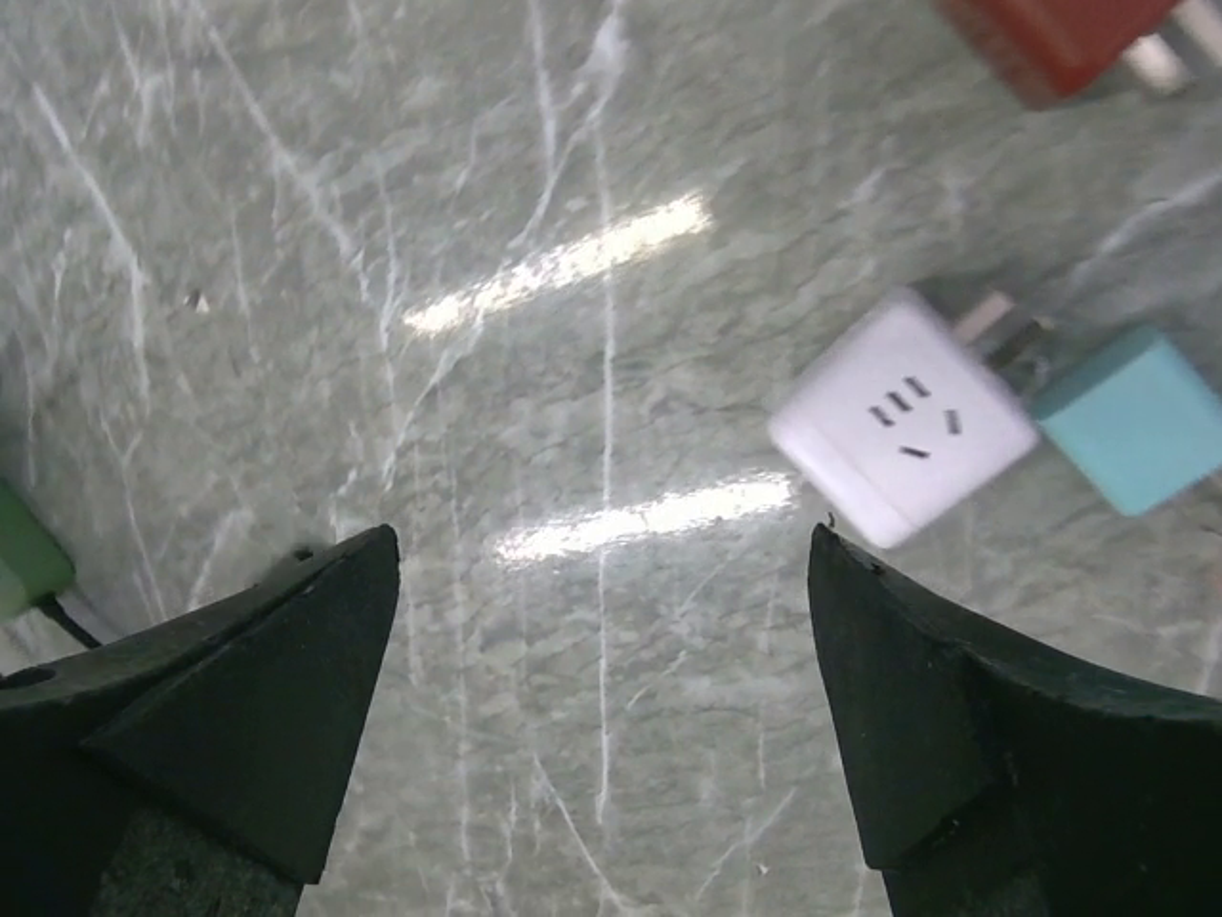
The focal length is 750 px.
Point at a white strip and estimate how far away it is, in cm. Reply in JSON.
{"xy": [638, 237], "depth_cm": 28.3}
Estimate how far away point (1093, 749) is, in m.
0.056
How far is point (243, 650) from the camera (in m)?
0.092
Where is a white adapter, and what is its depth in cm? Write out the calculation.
Pixel: (898, 425)
Edge pixels: (827, 496), (975, 357)
Span in the image = sqrt((975 - 827)^2 + (496 - 357)^2) = 203 px
Real span ≈ 5.7 cm
Distance from the camera = focal length * real span / span in the image = 750 * 5.7 / 203 = 21.1 cm
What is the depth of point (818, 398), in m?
0.223
